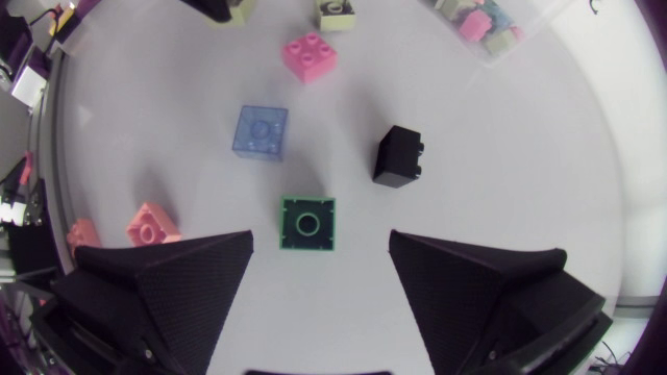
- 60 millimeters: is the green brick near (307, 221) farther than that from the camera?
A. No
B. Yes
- B. Yes
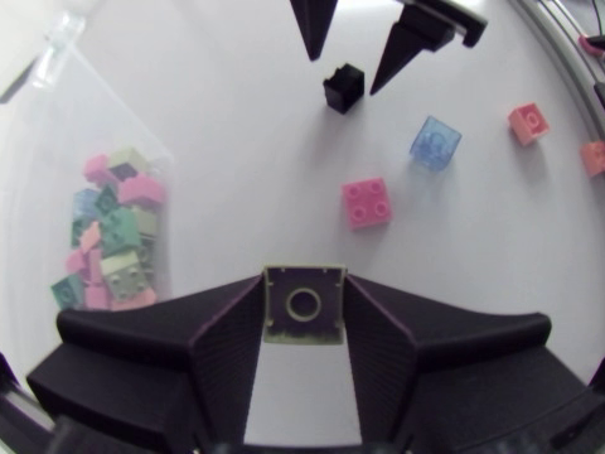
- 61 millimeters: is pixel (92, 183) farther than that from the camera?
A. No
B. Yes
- B. Yes
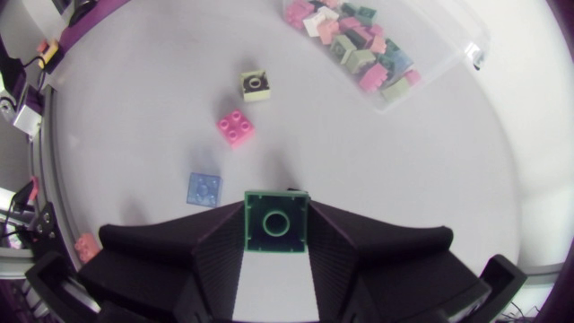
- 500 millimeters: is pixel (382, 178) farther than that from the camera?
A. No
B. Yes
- A. No
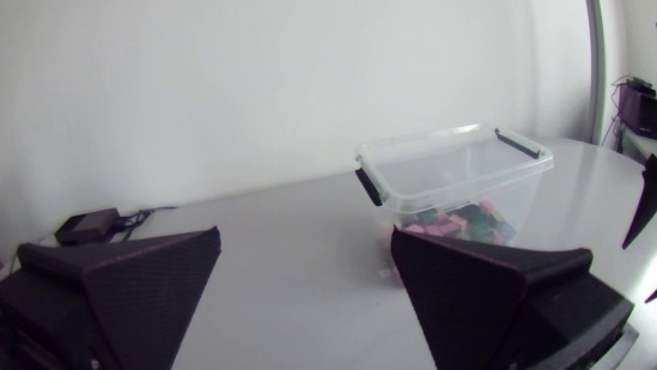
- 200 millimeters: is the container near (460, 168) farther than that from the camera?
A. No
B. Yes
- B. Yes
